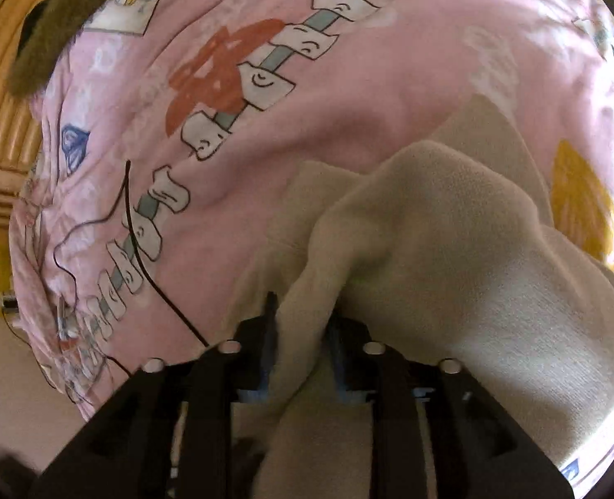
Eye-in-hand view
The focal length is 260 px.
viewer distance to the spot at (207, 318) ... 22.6 cm
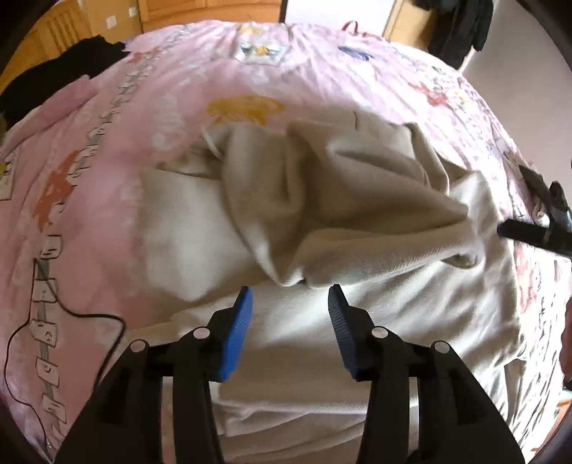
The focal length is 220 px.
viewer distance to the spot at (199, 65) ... 36.3 cm
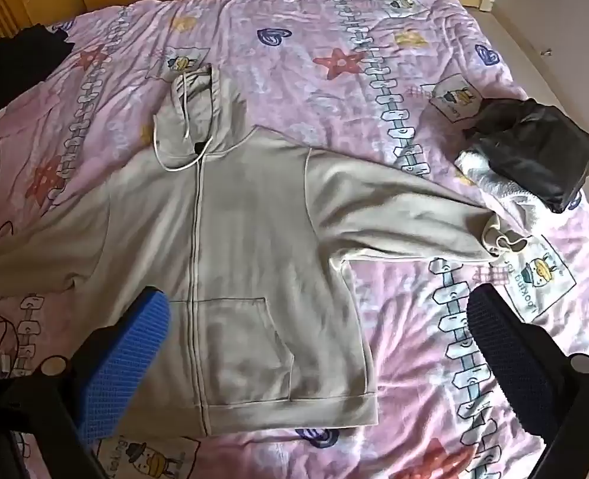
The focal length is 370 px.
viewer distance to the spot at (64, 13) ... 150.4 cm
